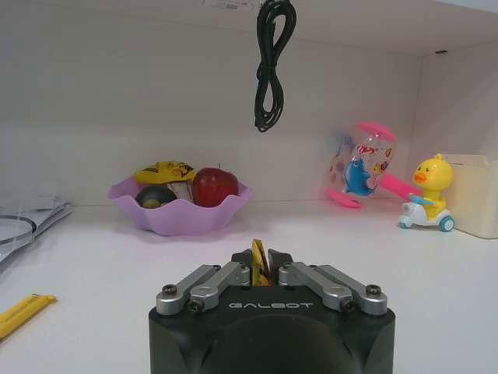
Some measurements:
Which is the far one, the small yellow packet @ (x=168, y=171) or the purple fruit bowl?
=> The small yellow packet
Tell me how long the small yellow packet @ (x=168, y=171) is, end to end.
=> 9.3 centimetres
distance from the purple fruit bowl @ (x=180, y=217) to the small yellow packet @ (x=168, y=171)?
=> 10.8 centimetres
